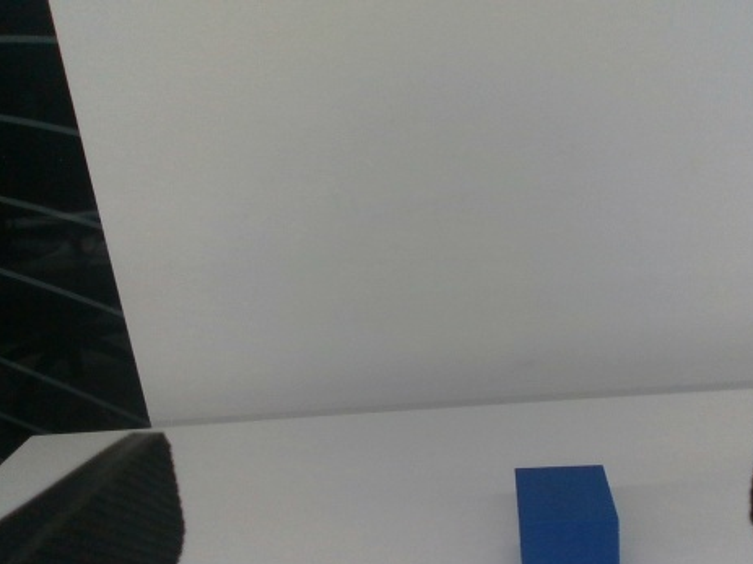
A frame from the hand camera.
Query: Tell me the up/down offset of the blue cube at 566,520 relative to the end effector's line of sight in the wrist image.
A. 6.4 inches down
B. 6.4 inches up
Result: A
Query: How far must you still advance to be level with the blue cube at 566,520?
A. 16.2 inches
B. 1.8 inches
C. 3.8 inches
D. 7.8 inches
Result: D
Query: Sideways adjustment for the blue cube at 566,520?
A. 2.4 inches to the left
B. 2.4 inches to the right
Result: B
